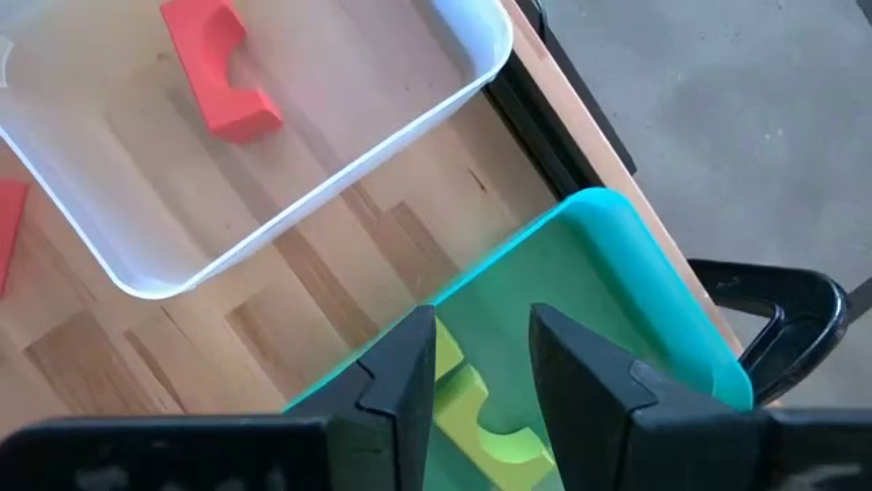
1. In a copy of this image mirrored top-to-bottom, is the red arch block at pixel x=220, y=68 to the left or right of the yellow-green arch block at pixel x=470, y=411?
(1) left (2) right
1
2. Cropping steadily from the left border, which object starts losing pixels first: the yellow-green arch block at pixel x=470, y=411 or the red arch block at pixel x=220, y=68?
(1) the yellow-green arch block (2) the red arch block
2
